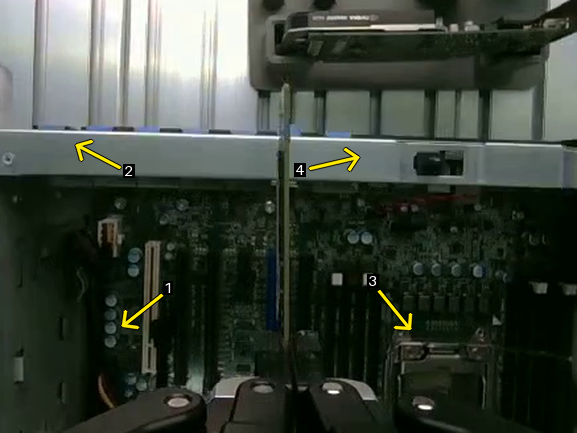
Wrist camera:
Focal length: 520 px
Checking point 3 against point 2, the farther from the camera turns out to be point 3.
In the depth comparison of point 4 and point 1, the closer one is point 4.
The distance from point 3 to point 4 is 200 millimeters.
